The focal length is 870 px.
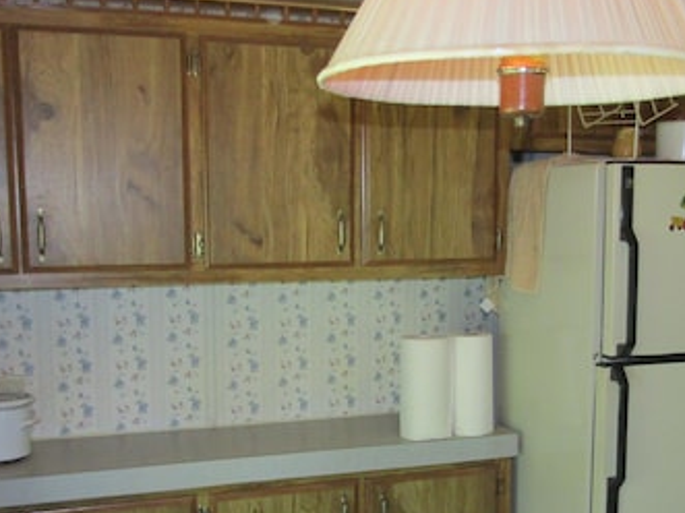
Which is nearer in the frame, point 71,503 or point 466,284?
point 71,503

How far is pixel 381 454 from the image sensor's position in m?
2.59

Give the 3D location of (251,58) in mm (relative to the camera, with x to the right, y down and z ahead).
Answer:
(-265, -572, 2629)

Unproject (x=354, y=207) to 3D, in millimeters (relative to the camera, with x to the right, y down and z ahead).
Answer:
(40, -148, 2742)

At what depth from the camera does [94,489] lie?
2346mm

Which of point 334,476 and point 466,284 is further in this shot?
point 466,284

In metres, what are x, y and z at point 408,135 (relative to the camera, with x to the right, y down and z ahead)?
(0.21, -0.38, 2.78)

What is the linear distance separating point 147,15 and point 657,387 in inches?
70.4

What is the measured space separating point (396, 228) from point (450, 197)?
0.21 m

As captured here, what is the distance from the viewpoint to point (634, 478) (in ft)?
8.09

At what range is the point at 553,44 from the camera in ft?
2.56

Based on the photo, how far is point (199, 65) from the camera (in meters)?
2.58

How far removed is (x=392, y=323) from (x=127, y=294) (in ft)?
3.01

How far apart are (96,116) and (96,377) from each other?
0.83 meters

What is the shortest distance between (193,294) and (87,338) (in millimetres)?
359

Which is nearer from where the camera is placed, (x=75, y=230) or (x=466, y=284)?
(x=75, y=230)

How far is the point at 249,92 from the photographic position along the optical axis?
2.63 metres

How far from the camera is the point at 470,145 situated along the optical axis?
9.32 ft

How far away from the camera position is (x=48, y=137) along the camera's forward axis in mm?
2464

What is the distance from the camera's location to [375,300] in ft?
10.1

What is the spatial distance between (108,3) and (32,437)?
53.1 inches
